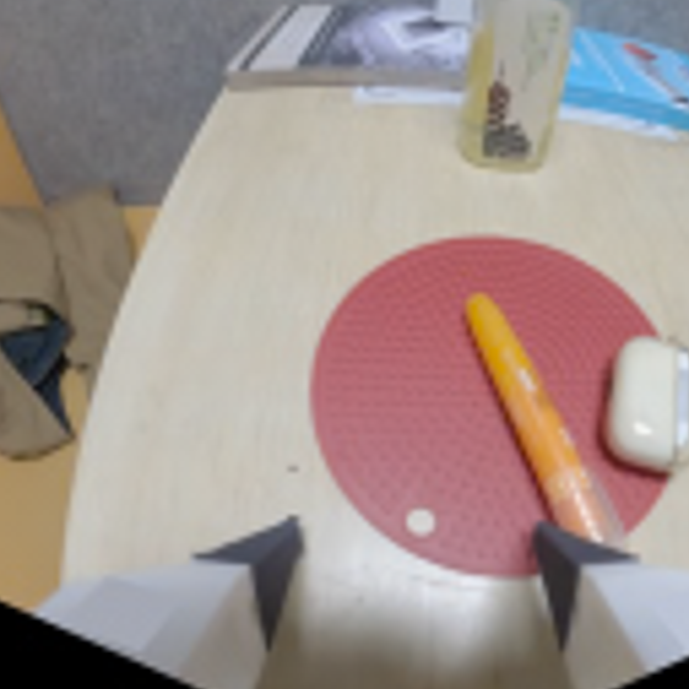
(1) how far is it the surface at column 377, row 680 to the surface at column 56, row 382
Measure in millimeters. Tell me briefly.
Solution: That's roughly 577 millimetres.
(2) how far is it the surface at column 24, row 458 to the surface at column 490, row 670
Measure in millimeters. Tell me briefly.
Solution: That's roughly 583 millimetres.
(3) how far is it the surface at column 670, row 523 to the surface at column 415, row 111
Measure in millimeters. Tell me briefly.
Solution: That's roughly 328 millimetres.
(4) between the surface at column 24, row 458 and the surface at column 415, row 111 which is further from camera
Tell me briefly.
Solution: The surface at column 24, row 458 sits farther back.
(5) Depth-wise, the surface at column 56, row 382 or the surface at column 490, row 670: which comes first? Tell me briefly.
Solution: Going with the surface at column 490, row 670.
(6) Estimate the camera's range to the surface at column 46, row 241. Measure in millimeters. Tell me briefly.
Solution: The depth is 562 millimetres.
